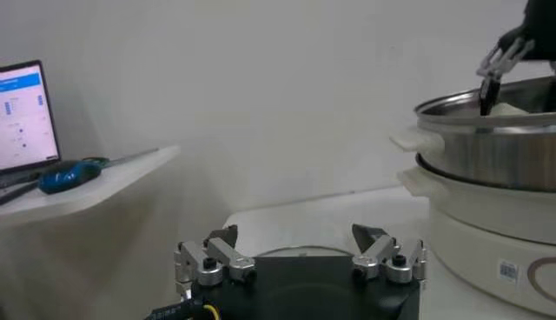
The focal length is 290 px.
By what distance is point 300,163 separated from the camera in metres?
0.715

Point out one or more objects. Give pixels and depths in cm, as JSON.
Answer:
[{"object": "steamer", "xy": [486, 148], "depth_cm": 27.8}, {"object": "laptop screen", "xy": [22, 113], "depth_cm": 64.9}]

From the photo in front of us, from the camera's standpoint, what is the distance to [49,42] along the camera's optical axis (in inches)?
27.02

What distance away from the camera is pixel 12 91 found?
65.0 cm

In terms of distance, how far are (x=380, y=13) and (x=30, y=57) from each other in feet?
2.761

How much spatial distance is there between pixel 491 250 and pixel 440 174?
0.312 feet

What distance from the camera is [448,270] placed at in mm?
389

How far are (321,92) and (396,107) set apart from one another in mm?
177

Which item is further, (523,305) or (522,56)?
(522,56)

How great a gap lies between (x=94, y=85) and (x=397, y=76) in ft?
2.403

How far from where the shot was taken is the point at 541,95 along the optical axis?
43.5 centimetres

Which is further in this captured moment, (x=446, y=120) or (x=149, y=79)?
(x=149, y=79)

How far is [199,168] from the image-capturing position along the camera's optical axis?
2.428 ft

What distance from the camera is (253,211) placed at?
2.409ft

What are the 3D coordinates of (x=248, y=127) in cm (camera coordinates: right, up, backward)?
(-8.0, 8.7, -70.2)

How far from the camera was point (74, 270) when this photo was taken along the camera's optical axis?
85.6 centimetres

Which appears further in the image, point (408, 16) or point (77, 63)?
point (77, 63)

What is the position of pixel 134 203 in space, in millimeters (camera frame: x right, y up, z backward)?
(-404, -113, -782)
